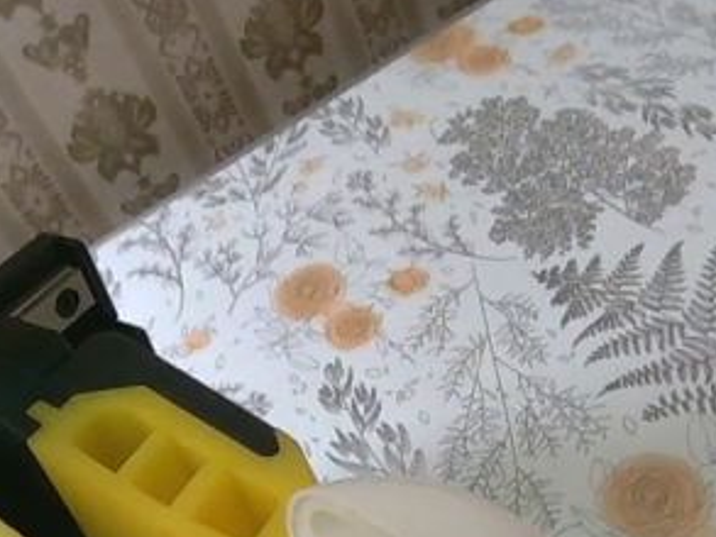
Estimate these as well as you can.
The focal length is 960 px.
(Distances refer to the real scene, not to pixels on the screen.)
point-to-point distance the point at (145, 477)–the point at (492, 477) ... 28.4 cm
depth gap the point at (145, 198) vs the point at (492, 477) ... 29.8 cm
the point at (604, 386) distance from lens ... 42.2 cm
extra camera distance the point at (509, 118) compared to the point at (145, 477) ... 42.8 cm
